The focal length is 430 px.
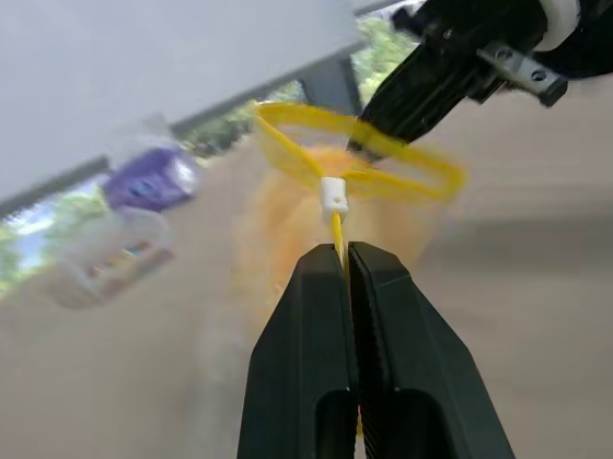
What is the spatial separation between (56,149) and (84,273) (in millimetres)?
352

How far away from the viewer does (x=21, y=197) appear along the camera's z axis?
0.631 metres

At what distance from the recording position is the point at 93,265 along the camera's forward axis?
43.5 centimetres

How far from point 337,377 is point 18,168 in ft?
2.380

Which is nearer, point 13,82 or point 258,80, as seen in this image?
point 13,82

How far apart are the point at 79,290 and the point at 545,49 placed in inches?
16.74

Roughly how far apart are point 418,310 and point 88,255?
455 millimetres

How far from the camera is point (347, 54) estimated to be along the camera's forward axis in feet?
3.681

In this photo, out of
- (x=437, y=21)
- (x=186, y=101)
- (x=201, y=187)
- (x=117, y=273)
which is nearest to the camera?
(x=437, y=21)

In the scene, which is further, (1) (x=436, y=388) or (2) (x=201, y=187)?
(2) (x=201, y=187)

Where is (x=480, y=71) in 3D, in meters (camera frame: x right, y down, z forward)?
(0.079, -0.072, 0.196)

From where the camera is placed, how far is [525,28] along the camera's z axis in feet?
0.605

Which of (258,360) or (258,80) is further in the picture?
(258,80)

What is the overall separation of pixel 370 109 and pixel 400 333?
170mm

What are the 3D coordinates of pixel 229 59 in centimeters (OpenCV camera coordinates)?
(-16.2, -35.5, 89.8)

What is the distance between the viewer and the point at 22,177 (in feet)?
2.084

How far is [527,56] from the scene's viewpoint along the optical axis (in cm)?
18.7

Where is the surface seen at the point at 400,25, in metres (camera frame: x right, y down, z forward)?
(0.044, -0.097, 0.205)

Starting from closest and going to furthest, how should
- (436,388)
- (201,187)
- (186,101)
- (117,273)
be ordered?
(436,388) < (117,273) < (201,187) < (186,101)

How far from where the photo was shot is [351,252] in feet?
0.291

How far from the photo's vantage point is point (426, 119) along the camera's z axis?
21.1 centimetres

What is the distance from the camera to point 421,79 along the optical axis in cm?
20.3

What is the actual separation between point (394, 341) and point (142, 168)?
1.806 feet
